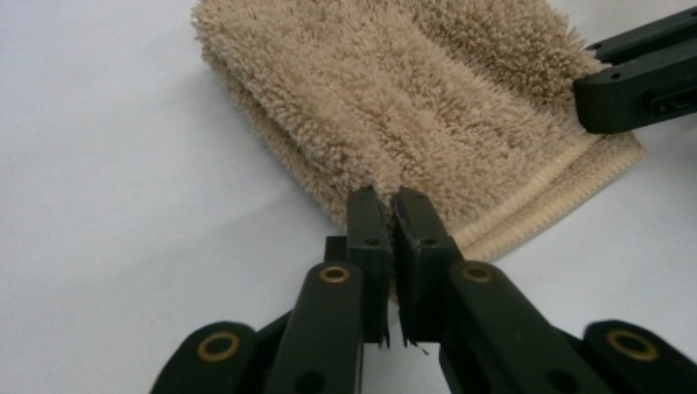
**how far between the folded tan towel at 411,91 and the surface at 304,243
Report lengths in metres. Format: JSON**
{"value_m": 0.063}

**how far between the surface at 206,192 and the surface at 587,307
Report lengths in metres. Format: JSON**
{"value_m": 0.141}

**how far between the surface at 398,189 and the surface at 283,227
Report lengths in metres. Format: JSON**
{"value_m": 0.046}

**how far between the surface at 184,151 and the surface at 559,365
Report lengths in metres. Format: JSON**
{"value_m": 0.124}

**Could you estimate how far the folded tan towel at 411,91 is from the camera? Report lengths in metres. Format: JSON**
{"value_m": 0.120}

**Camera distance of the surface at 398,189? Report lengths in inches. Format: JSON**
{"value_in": 3.8}

